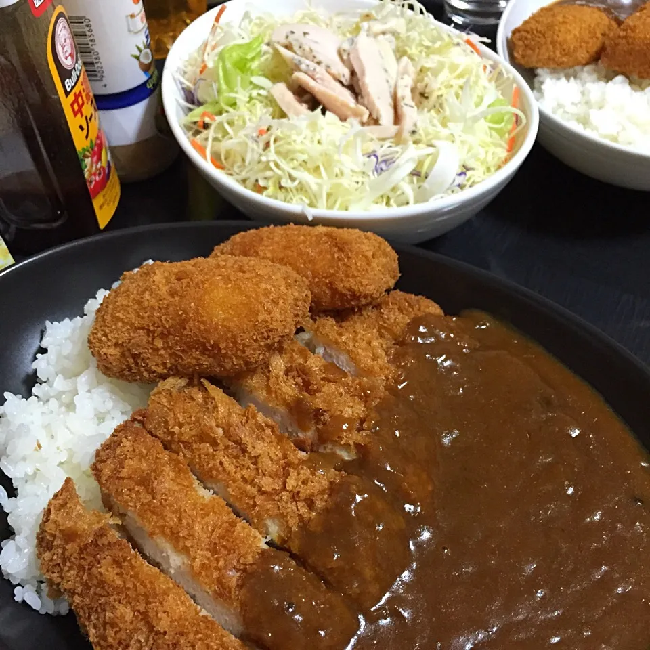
real distance the barcode on label seen at (87,47) to the green lettuce leaf seen at (237,67) = 76 millimetres.
the bottle label seen at (82,118) camera range = 403 millimetres.
the barcode on label seen at (87,47) actual length = 31 millimetres.
